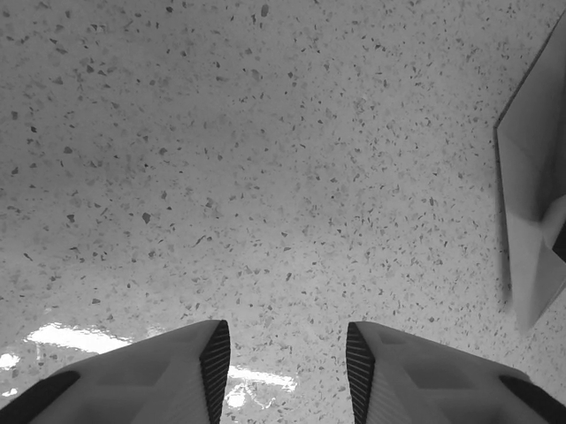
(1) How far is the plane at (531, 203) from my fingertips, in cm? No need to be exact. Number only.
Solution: 22
